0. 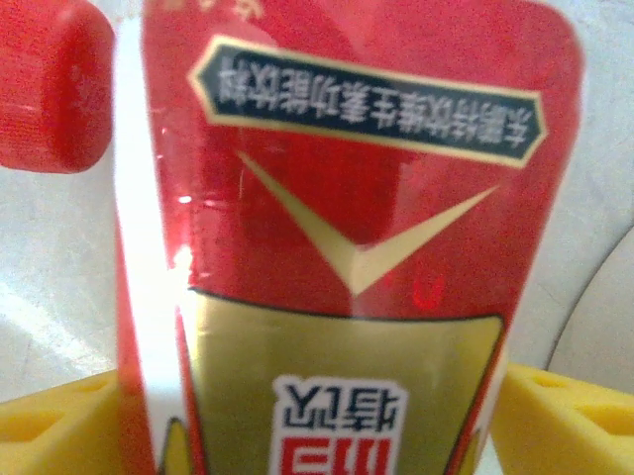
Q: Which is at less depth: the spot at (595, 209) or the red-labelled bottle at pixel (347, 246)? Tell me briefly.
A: The red-labelled bottle at pixel (347, 246), I think.
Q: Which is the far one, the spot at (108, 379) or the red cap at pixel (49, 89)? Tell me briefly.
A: Farther: the spot at (108, 379)
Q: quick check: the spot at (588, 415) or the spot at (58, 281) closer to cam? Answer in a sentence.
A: The nearer one is the spot at (588, 415).
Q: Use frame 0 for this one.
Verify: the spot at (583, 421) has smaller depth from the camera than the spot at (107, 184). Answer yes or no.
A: yes
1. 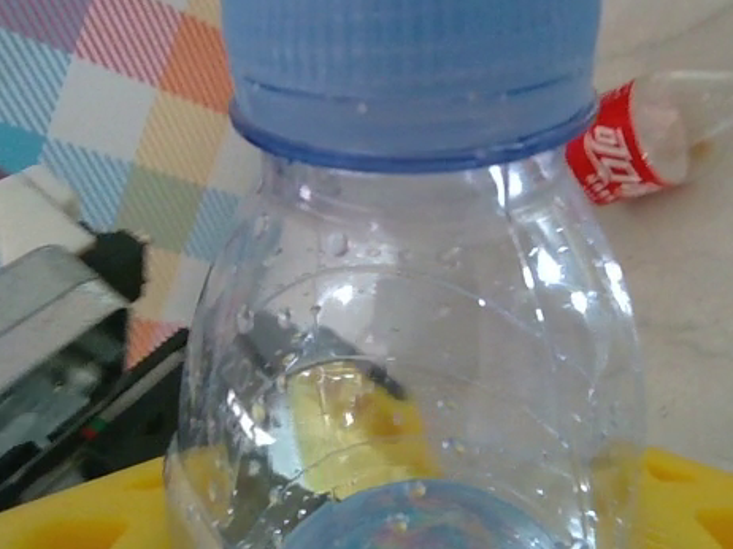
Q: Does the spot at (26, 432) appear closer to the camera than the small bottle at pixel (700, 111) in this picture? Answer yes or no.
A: yes
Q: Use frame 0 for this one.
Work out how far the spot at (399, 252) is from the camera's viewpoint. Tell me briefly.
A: 53 millimetres or so.
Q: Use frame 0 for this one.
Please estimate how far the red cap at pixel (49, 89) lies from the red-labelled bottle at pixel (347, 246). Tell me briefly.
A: Best guess: 50 millimetres.
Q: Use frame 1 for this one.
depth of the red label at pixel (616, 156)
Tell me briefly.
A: Maybe 319 millimetres.
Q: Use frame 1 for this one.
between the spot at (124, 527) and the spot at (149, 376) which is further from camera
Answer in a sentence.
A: The spot at (149, 376) lies farther out.
